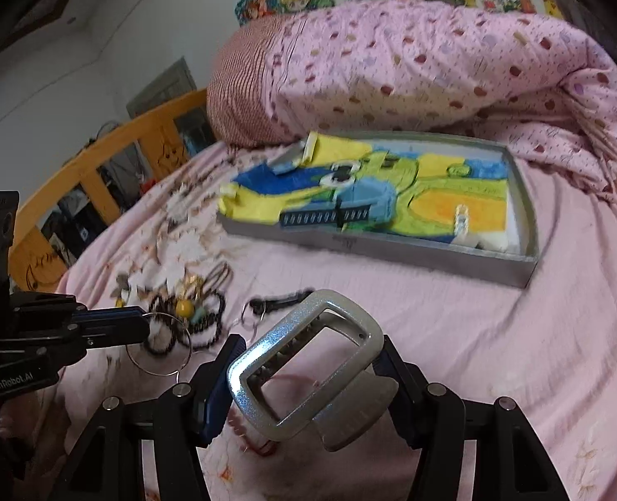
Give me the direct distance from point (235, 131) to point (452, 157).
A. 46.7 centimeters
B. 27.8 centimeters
A.
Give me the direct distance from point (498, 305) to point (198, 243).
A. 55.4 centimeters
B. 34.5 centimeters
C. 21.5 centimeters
B.
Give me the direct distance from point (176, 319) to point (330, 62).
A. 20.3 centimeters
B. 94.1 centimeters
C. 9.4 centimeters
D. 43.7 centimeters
D.
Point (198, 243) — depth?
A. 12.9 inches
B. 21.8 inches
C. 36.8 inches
A.
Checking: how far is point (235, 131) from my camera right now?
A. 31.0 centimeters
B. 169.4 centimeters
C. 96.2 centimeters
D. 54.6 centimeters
D.
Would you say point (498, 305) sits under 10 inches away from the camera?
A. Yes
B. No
A.
